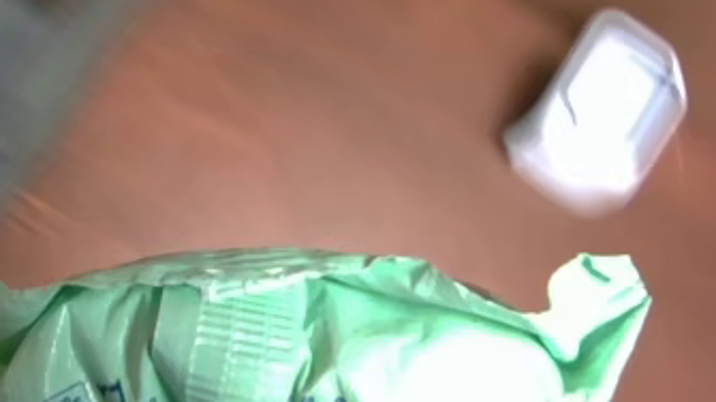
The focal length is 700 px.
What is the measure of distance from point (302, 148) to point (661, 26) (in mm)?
334

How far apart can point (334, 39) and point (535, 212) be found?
0.749 feet

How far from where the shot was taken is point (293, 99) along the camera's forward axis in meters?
0.557

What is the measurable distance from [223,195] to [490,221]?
228 mm

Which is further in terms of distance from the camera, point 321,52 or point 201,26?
point 321,52

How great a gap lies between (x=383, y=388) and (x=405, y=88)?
0.545 metres

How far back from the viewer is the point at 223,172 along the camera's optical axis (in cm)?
52.5

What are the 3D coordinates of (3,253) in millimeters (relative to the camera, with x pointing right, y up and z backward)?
(-243, -36, -457)

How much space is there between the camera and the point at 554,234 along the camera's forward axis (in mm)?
623

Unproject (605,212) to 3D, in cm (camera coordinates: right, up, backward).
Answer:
(21.9, -0.9, -64.6)

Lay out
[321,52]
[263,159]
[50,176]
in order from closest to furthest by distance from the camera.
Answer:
[50,176] < [263,159] < [321,52]

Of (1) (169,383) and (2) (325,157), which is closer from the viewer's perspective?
(1) (169,383)

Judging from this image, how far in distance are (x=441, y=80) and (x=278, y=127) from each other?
156mm

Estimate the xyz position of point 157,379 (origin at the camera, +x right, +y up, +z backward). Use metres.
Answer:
(-0.019, -0.017, -0.065)

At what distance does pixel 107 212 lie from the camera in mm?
487

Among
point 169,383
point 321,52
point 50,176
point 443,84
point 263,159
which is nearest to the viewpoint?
point 169,383

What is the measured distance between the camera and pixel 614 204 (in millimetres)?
653

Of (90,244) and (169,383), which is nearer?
(169,383)

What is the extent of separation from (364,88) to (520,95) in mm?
151

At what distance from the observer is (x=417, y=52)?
0.608 metres

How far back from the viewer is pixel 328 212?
1.806 feet

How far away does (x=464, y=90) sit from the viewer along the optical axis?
2.028 feet

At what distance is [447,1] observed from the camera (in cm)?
63.0
